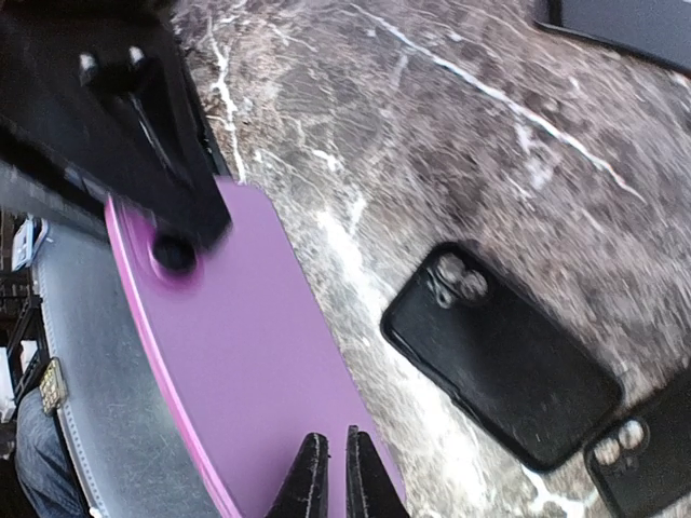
- What's the z-distance of the point at (656, 298) from the camera? Give it in cm. Tell me briefly.
- Maybe 15.8cm.
- Tell me which of the point at (44, 199) and the point at (646, 157) is more distant from the lens. Tell me briefly.
- The point at (646, 157) is further.
- What is the direct line distance between the point at (550, 424) and the point at (427, 37)? Give it in cm. Tell me briefly.
- They're about 28.0cm apart.
- Less than 40cm between the lens and the point at (427, 37)?
- yes
- Could you figure out which of the point at (475, 277) and the point at (261, 214) is farther away? Tell me briefly.
- The point at (475, 277) is the farther one.
- What distance is the point at (550, 424) from the camera at? Give it in cm. Tell me briefly.
- 17.8cm.
